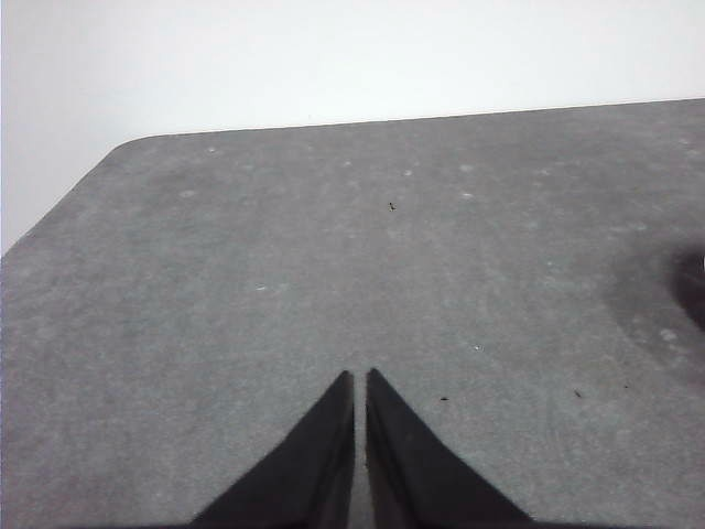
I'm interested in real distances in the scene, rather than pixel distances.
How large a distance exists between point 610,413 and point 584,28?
0.566 meters

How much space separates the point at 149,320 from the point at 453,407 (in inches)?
8.35

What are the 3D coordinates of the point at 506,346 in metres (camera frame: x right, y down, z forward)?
(0.089, 0.050, 0.307)

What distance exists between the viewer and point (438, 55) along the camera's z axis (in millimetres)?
654

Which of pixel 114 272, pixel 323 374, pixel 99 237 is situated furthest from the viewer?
pixel 99 237

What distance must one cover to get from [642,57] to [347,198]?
1.573ft

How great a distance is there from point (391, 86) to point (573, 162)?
10.25 inches

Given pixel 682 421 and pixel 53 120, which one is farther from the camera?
pixel 53 120

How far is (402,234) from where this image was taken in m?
0.431

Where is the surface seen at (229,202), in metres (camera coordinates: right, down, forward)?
(-0.131, -0.063, 0.501)

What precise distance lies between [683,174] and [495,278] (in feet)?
0.930

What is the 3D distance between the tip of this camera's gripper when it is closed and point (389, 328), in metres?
0.205

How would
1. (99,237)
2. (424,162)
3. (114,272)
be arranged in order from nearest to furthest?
(114,272), (99,237), (424,162)

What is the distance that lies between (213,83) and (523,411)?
57.4 cm

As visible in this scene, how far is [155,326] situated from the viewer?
1.109ft

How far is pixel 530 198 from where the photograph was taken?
476 mm

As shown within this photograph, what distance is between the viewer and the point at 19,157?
0.684 m

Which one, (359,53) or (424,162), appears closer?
(424,162)

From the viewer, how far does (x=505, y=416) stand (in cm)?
26.3

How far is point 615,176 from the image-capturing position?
50.8 centimetres

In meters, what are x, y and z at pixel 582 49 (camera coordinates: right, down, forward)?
(0.291, -0.284, 0.661)

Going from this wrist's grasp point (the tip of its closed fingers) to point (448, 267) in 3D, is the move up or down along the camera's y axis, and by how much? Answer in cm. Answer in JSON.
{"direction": "up", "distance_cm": 2.8}

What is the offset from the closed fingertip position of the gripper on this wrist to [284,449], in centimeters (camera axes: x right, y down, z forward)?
(-1.4, 0.2, -3.7)

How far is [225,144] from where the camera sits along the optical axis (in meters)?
0.656

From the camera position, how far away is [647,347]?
300 millimetres

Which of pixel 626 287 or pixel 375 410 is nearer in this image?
pixel 375 410

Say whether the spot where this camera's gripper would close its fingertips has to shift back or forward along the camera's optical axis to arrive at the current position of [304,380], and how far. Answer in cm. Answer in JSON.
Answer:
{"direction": "forward", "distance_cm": 16.7}
